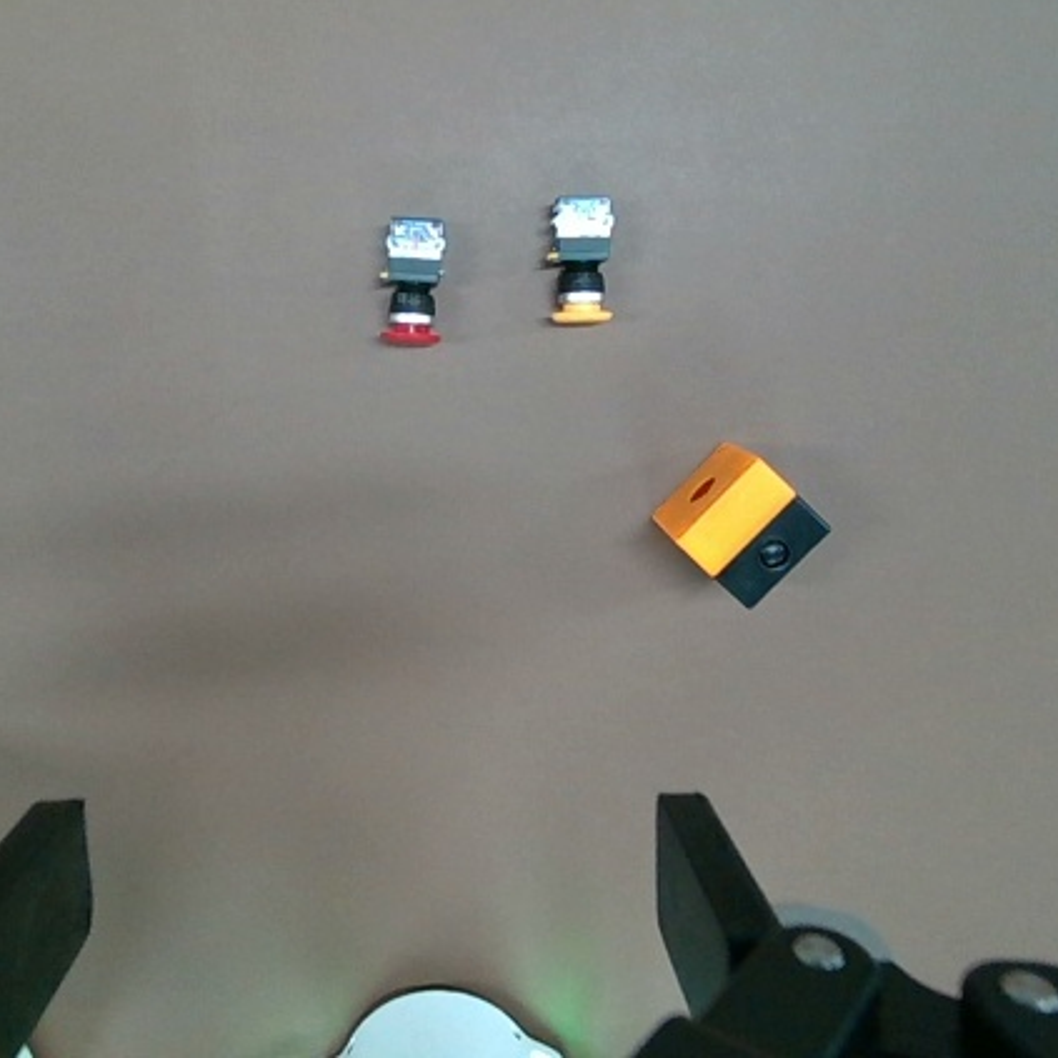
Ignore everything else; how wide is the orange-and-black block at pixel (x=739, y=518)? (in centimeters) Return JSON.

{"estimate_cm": 8.6}

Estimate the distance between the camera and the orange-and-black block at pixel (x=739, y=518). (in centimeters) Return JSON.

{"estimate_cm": 58.3}

